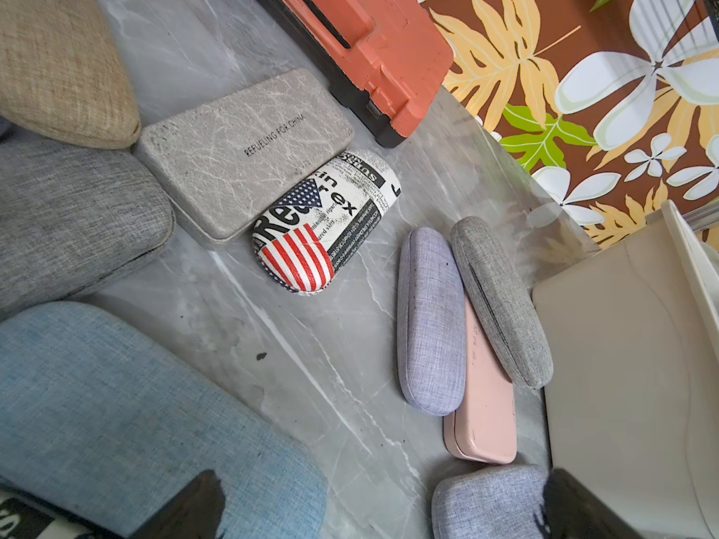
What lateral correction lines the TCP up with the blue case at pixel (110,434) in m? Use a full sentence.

The lateral shift required before the jaws line up with the blue case at pixel (110,434) is 0.103 meters left.

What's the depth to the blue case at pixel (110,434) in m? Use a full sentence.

Seen from the camera, the blue case at pixel (110,434) lies at a depth of 0.129 meters.

